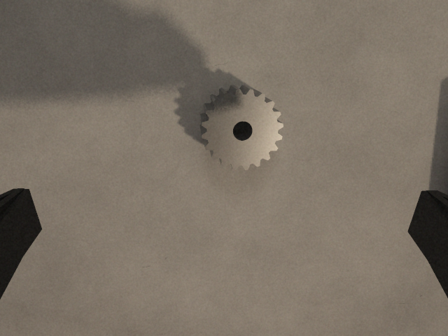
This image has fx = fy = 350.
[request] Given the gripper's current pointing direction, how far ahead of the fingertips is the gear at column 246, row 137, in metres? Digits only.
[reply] 0.070
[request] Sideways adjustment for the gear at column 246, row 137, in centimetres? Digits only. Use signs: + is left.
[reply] -1.0
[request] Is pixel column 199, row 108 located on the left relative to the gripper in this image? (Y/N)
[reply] Y.
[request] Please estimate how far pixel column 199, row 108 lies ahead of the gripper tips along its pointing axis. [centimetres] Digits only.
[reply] 8.9
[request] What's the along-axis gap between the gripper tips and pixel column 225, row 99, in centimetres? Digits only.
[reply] 6.9
